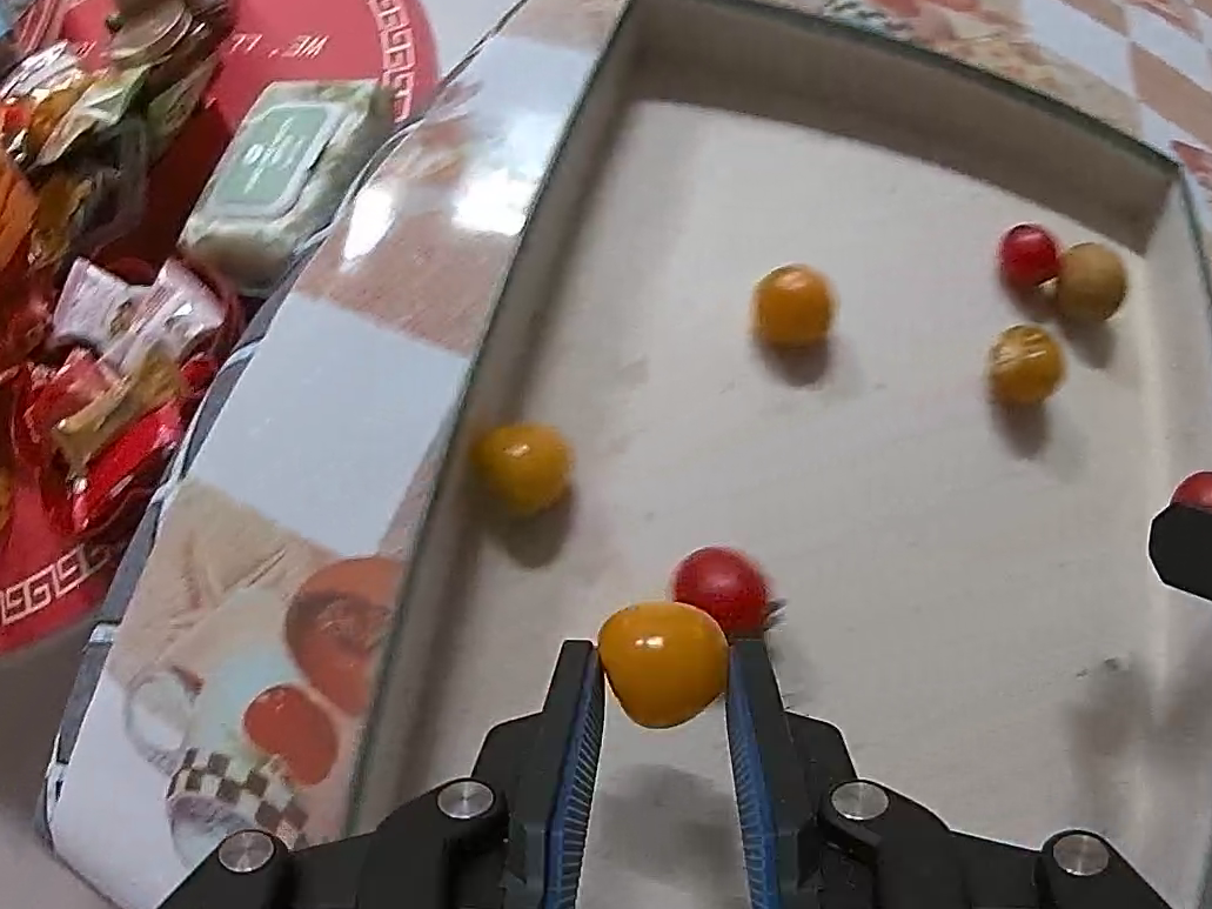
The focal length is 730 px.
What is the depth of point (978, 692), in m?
0.168
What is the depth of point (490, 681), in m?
0.160
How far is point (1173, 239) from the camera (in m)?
0.206
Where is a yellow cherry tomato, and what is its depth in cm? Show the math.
Pixel: (661, 650)
Edge pixels: (647, 602), (686, 719)
Apparent span = √((686 − 647)² + (719 − 602)²) = 123 px
Actual span ≈ 2.1 cm
Depth = focal length × actual span / apparent span = 730 × 2.1 / 123 = 12.5 cm
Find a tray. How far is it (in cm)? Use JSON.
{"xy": [988, 629], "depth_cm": 17.4}
